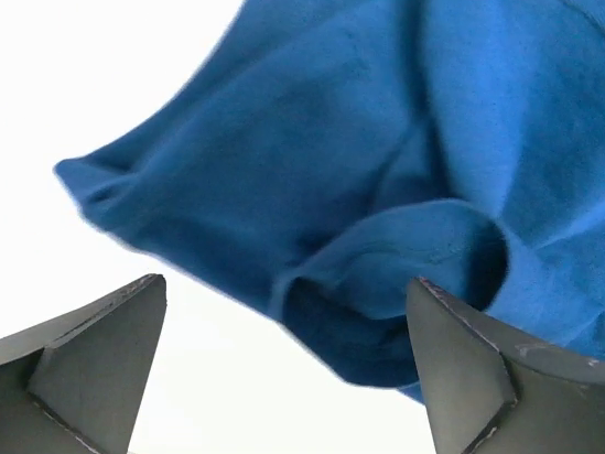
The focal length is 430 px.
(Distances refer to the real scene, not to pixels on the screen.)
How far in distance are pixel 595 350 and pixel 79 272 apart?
0.237m

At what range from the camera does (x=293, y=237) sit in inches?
7.24

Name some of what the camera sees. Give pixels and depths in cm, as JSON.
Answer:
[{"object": "hem", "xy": [395, 265], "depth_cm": 16.8}]

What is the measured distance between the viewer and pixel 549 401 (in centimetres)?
6.3

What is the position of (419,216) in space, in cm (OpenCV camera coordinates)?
(4.1, -0.4, 15.1)

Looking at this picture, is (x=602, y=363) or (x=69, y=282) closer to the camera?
(x=602, y=363)

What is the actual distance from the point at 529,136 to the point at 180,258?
0.141 meters

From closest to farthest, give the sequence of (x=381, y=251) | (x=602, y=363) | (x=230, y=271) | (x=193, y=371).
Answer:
(x=602, y=363)
(x=381, y=251)
(x=230, y=271)
(x=193, y=371)

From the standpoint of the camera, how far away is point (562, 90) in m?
0.136

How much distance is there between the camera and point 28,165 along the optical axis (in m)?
0.174

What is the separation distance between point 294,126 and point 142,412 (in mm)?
197

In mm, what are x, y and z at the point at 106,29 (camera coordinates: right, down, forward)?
(-68, -68, 149)

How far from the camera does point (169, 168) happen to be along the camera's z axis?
154mm

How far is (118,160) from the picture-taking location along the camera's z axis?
0.167m

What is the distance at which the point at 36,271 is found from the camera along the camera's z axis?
0.200 meters

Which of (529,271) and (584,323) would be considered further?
(584,323)

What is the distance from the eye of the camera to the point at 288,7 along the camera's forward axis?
14.1 cm

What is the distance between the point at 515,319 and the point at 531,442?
0.100 meters
